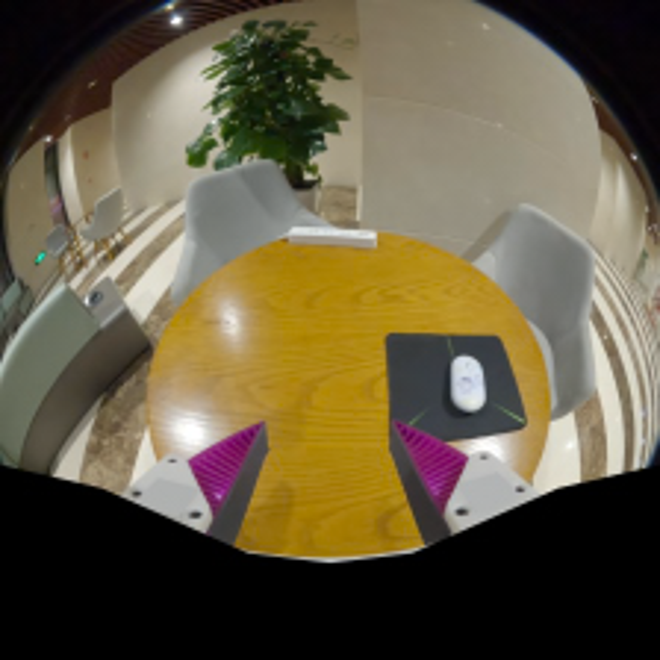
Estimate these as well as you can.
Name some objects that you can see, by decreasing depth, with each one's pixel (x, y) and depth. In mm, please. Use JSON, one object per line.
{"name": "gray chair", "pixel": [231, 213], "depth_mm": 1075}
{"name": "white power strip", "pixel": [299, 234], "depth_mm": 664}
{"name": "black mouse pad", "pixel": [416, 363], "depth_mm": 412}
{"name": "white computer mouse", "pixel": [467, 375], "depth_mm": 361}

